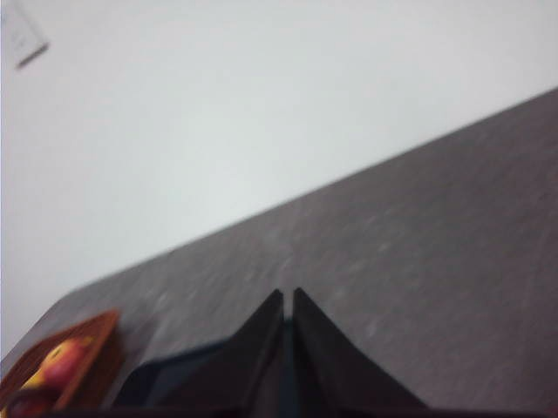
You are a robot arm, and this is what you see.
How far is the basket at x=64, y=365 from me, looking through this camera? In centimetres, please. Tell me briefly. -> 51.5 centimeters or so.
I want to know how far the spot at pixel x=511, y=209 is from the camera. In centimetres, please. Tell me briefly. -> Maybe 45.8 centimeters.
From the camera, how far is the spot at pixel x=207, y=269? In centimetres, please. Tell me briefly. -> Around 73.0 centimeters.
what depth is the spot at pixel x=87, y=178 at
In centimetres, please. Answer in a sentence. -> It's about 88.7 centimeters away.
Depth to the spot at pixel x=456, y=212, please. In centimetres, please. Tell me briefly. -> Maybe 50.5 centimeters.
